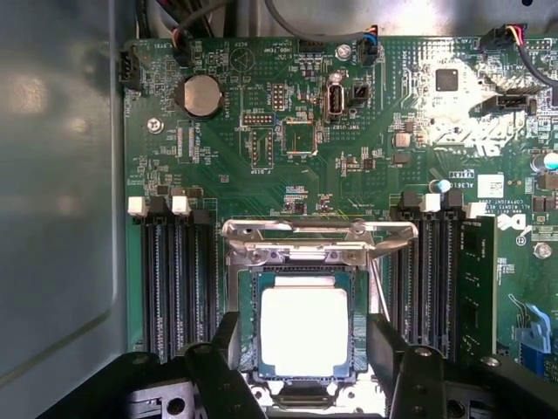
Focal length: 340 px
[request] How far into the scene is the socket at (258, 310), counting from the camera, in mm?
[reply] approximately 169 mm
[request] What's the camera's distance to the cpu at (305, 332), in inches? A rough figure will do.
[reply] approximately 7 in
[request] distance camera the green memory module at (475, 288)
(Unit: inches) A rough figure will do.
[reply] approximately 6 in
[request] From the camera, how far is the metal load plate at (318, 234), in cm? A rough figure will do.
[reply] approximately 17 cm
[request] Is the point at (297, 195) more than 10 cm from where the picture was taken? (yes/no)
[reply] yes
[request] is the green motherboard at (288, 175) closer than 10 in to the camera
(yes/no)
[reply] yes
